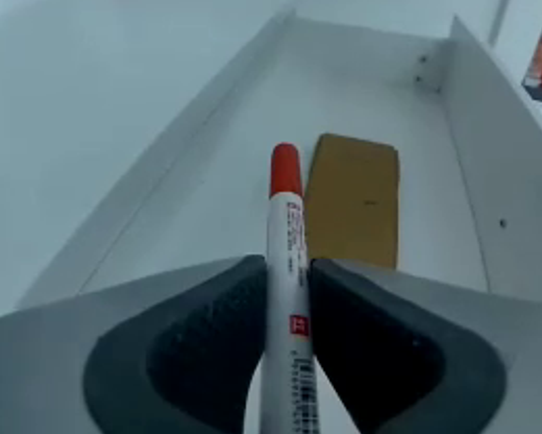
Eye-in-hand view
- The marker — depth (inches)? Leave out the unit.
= 4.0
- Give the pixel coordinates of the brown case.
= 353,199
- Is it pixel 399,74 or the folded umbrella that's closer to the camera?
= can't see any folded umbrella
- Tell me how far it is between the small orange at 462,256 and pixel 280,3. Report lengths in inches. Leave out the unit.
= small orange not visible
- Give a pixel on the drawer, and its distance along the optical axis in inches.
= 513,190, 7.9in
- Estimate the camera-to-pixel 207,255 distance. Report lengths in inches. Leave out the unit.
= 9.4
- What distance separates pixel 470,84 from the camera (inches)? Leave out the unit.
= 11.2
